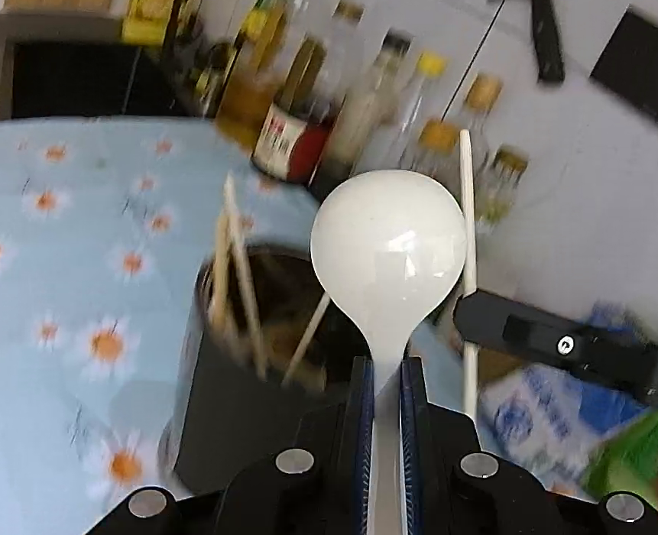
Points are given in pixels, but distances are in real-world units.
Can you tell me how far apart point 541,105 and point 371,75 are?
0.681ft

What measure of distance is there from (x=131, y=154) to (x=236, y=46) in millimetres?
300

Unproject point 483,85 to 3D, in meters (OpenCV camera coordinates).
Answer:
(0.154, -0.186, 0.437)

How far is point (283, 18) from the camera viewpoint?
1.989 feet

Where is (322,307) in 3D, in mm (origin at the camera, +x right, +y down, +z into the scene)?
(-4, 22, 265)

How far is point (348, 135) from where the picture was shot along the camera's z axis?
1.874 ft

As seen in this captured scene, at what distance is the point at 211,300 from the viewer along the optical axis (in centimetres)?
20.4

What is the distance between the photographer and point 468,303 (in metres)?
0.16

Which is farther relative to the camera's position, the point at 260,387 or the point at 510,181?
the point at 510,181

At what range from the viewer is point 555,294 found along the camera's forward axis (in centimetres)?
45.8

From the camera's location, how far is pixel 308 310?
0.28 metres

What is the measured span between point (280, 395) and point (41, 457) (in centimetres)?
20.7

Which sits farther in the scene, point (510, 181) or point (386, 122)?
point (386, 122)

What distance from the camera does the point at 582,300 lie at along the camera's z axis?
435 mm

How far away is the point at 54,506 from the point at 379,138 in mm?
496

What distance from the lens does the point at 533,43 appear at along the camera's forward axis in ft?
1.37

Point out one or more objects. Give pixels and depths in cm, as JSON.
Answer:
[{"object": "white ladle", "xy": [388, 249], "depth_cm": 11.8}]

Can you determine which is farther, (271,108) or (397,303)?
(271,108)
